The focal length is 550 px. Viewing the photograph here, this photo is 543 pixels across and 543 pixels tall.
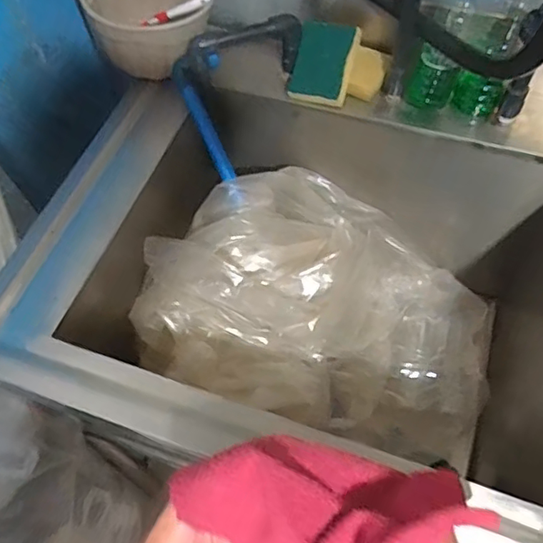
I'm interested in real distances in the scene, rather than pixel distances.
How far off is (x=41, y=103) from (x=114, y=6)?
198 mm

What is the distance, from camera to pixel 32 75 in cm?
83.7

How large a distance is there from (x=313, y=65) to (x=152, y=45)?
8.58 inches

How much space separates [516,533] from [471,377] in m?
0.378

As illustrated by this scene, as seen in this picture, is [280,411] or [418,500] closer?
[418,500]

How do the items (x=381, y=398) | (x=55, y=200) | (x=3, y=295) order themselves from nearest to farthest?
(x=3, y=295)
(x=55, y=200)
(x=381, y=398)

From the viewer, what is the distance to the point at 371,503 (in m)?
0.459

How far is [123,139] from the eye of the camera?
29.21 inches

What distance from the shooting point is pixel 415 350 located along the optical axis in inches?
35.73

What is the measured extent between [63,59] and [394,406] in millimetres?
765

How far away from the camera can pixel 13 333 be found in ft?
1.952

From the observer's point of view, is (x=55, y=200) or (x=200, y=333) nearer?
(x=55, y=200)

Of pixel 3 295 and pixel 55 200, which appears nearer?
pixel 3 295

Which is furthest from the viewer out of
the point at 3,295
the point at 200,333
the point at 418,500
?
the point at 200,333

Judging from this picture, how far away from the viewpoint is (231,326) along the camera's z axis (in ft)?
2.467

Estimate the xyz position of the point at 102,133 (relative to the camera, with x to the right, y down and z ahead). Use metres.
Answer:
(-0.226, -0.185, 0.739)

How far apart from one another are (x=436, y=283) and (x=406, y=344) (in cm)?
11.5

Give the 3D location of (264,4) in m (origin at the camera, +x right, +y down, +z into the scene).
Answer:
(-0.010, -0.378, 0.782)

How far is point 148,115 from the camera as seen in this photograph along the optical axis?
30.12 inches

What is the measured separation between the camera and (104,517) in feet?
2.656

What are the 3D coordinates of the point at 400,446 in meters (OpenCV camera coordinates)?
(0.197, 0.268, 0.842)

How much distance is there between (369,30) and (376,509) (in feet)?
2.052

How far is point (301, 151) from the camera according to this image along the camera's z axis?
0.891 meters
